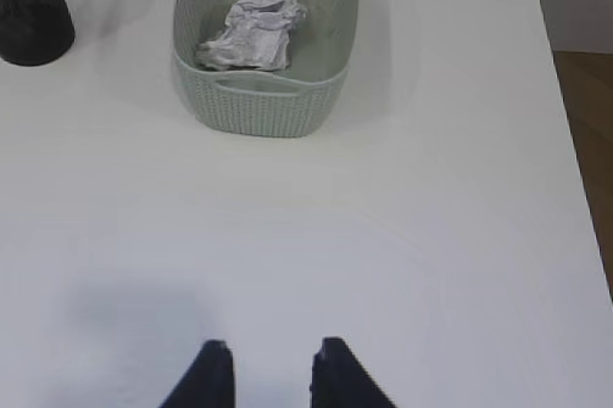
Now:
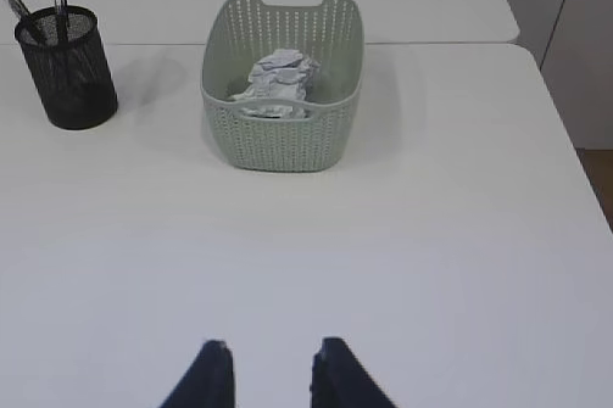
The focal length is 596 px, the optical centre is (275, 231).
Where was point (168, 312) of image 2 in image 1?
[138, 304]
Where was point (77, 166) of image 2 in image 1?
[31, 115]
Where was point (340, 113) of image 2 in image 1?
[329, 89]
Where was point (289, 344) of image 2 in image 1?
[263, 344]
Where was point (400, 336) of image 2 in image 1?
[374, 339]
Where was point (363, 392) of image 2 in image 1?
on the gripper
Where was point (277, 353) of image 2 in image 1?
[250, 355]
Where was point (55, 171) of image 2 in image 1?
[6, 120]
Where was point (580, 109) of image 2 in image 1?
[571, 11]
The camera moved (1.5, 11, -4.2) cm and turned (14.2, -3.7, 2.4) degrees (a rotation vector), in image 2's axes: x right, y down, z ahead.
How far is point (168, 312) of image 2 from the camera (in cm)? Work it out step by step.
Same point in image 1: (138, 304)
Lens distortion: small
Corrected for the turn = (138, 304) rotated by (-14.2, 3.7, -2.4) degrees = (177, 465)
Parallax in y = 465 - 312 = 153 px
Pixels from centre = 465 - 231 = 234 px
Depth = (focal length * move down - pixels from centre * move ahead) / parallax = (596 * 11 - 234 * (-4.2)) / 153 = (6556 - (-982.8)) / 153 = 7538.8 / 153 = 49.3 cm
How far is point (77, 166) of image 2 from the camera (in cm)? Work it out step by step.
Same point in image 1: (31, 115)
Lens distortion: small
Corrected for the turn = (31, 115) rotated by (-14.2, 3.7, -2.4) degrees = (77, 274)
Parallax in y = 274 - 166 = 108 px
Pixels from centre = 274 - 231 = 43 px
Depth = (focal length * move down - pixels from centre * move ahead) / parallax = (596 * 11 - 43 * (-4.2)) / 108 = (6556 - (-180.6)) / 108 = 6736.6 / 108 = 62.4 cm
